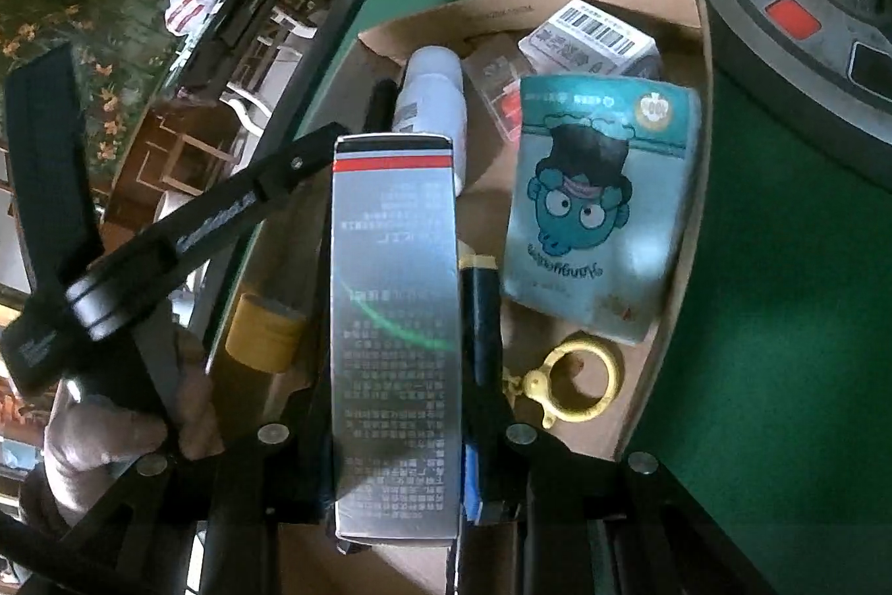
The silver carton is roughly 0.029 m across.
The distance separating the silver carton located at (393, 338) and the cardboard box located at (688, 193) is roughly 0.075 m.
